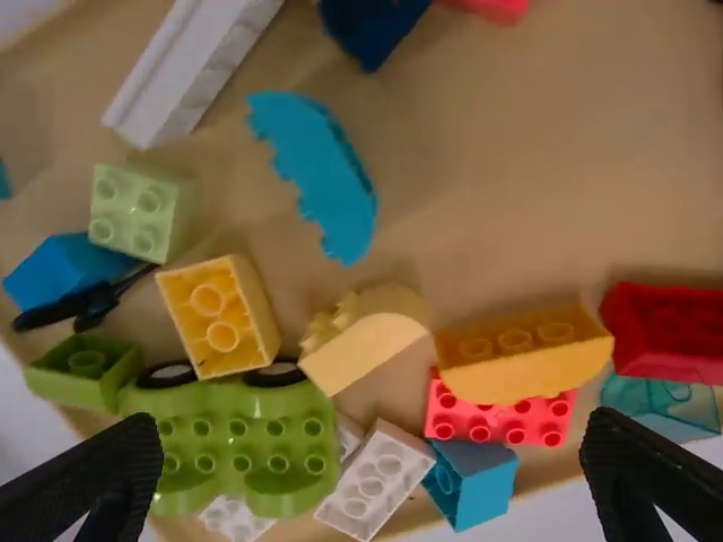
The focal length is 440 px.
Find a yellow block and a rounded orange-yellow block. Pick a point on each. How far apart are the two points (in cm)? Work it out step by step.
Yellow block: at (220, 316), depth ≈ 17.8 cm
Rounded orange-yellow block: at (521, 353), depth ≈ 16.5 cm
Gap in the image plane ≈ 11.8 cm
Depth gap = 17.8 - 16.5 = 1.3 cm
Straight-line distance = sqrt(gap in the image plane^2 + depth gap^2) = sqrt(11.8^2 + 1.3^2) = 11.9 cm
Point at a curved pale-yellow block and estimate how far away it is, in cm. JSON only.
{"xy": [364, 335], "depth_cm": 16.3}
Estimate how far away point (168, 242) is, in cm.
16.9
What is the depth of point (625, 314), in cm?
17.0
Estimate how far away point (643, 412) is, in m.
0.19
